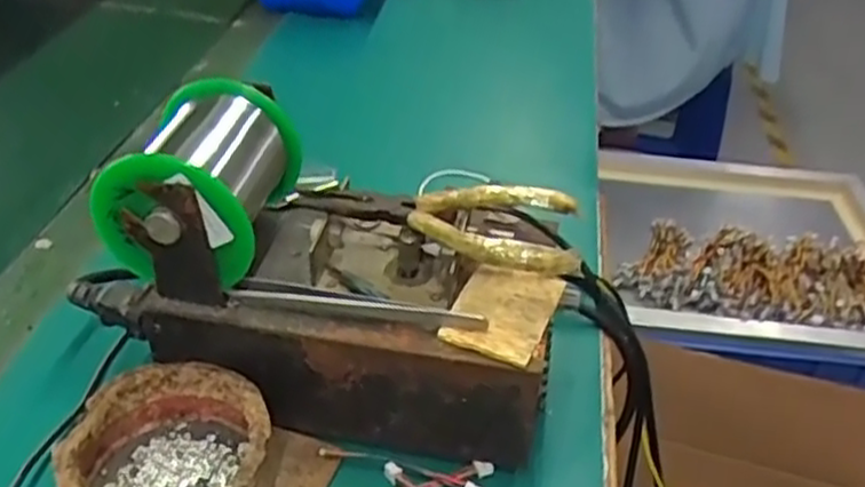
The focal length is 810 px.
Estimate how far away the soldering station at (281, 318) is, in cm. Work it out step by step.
Opposite edges: (89, 192), (549, 347)
True span ~ 23.3 cm
Span in pixels = sqrt((549 - 89)**2 + (347 - 192)**2) = 485 px
Depth = focal length * true span / span in pixels = 810 * 23.3 / 485 = 38.9 cm
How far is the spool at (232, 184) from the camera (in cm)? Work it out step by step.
Opposite edges: (280, 107), (128, 268)
True span ~ 10.0 cm
Span in pixels = sqrt((280 - 128)**2 + (268 - 107)**2) = 221 px
Depth = focal length * true span / span in pixels = 810 * 10.0 / 221 = 36.7 cm
